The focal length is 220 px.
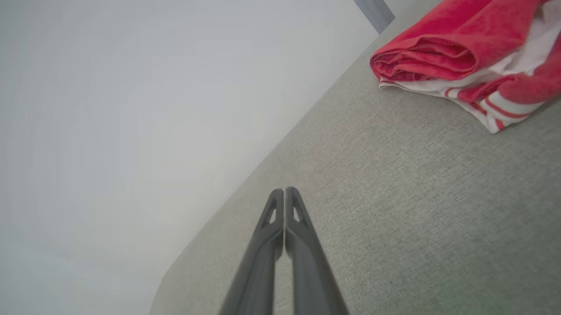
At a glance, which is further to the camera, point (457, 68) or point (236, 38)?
point (236, 38)

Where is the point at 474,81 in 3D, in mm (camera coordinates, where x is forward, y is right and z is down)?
(147, 136, -54)

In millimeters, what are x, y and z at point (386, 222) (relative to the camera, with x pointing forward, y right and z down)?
(171, 84, 52)

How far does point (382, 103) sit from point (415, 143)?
76 mm

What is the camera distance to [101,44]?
17.19 inches

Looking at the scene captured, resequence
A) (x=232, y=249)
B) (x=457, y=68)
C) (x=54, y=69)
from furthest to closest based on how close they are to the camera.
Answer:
(x=54, y=69), (x=232, y=249), (x=457, y=68)

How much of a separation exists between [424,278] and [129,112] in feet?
1.973

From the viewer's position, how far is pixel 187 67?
0.483 metres

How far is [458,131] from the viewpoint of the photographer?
163mm

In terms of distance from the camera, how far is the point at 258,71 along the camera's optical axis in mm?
512

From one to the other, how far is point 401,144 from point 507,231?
99mm

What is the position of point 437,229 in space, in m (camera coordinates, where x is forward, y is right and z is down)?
(0.142, 0.105, 0.048)

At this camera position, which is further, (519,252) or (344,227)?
(344,227)

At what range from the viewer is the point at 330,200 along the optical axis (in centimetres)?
22.7

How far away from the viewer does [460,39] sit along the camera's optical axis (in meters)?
0.143

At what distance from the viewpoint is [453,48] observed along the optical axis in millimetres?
151

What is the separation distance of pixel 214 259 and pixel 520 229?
1.241 ft

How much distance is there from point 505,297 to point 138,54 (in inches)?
24.65

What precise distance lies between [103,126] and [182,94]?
20.6 cm

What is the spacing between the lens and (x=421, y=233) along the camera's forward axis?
0.487 feet

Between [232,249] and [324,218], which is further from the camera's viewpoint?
[232,249]

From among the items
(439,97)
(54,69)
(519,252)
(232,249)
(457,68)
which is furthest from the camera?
(54,69)

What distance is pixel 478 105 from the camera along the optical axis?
15.5 centimetres
